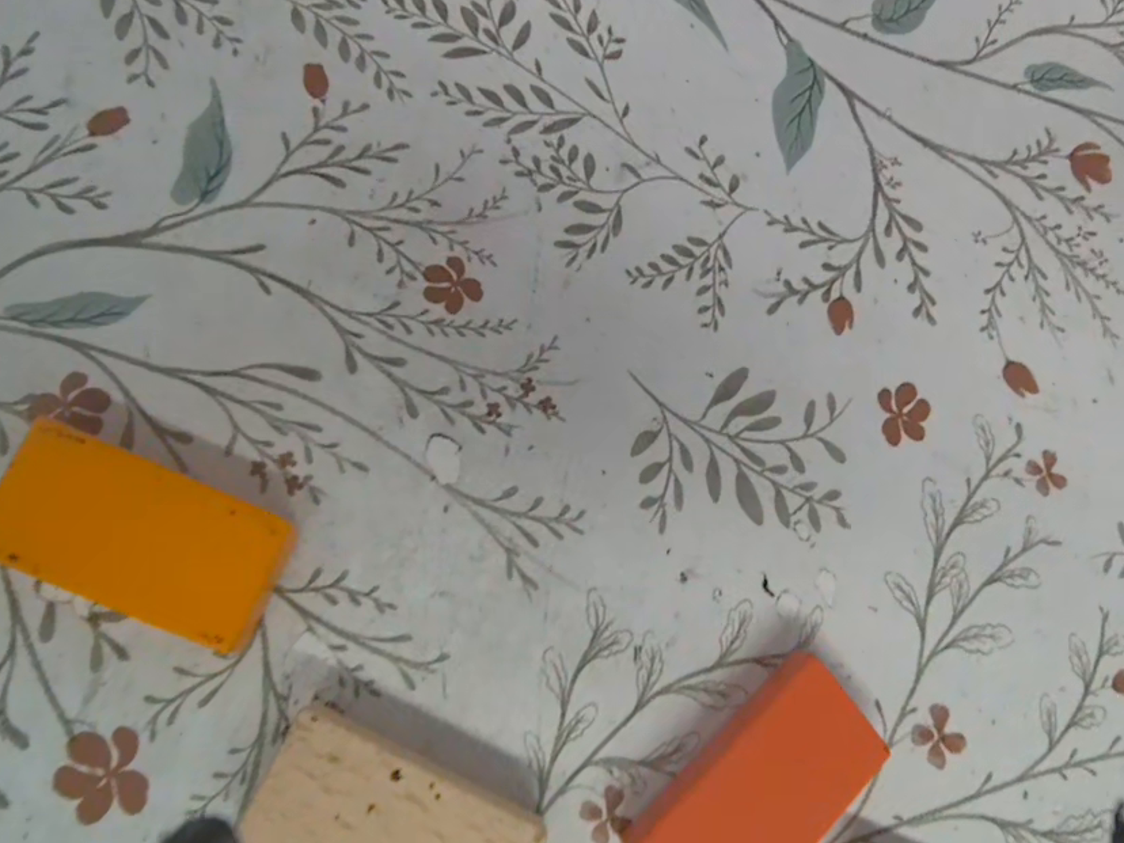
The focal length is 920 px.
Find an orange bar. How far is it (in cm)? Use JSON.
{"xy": [133, 534], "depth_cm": 19.7}
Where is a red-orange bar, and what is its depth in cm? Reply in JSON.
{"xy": [756, 801], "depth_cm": 21.0}
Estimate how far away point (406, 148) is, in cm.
24.7
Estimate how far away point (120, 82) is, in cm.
23.5
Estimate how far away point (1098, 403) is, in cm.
27.3
